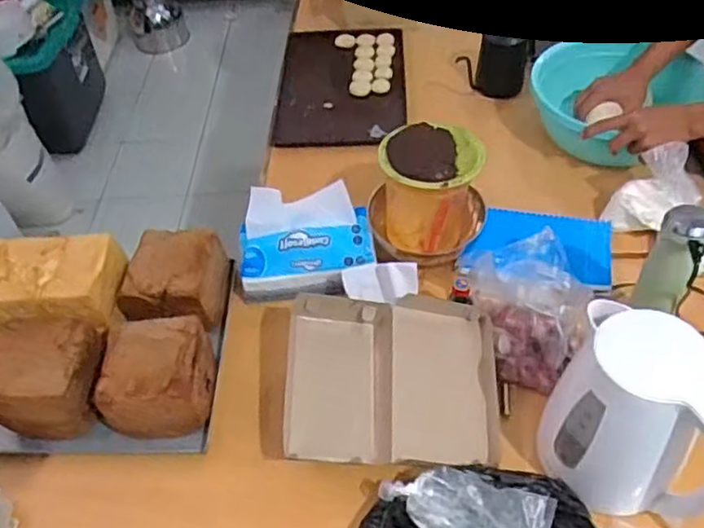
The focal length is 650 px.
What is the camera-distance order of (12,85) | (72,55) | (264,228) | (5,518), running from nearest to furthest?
(5,518), (264,228), (12,85), (72,55)

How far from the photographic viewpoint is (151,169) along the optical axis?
2191mm

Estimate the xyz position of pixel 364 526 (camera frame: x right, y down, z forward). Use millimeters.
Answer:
(13, 280, 693)

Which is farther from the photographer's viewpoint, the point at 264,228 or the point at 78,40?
the point at 78,40

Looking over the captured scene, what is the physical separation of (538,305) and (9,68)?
177.4cm

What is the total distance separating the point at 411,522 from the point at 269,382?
0.850 feet

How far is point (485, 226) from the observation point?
93.1cm

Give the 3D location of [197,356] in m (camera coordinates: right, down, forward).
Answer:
(-0.186, 0.111, 0.784)

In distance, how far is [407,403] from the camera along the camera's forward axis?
0.776 metres

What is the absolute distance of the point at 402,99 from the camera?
1198 mm

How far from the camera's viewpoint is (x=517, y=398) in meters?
0.804

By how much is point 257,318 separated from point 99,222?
1382 millimetres

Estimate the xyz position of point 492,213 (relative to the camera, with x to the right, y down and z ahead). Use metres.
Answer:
(0.203, -0.072, 0.942)

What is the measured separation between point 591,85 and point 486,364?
22.34 inches

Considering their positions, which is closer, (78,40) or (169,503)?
(169,503)

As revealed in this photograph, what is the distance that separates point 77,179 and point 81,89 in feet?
1.024

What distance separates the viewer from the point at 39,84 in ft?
6.622

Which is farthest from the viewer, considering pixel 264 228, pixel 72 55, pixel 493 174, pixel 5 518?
pixel 72 55

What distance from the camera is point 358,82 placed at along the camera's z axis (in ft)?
4.043

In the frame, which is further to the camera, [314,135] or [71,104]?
[71,104]

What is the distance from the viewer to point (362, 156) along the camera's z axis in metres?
1.138

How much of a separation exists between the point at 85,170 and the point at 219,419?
1.636 metres

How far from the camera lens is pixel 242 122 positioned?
97.23 inches
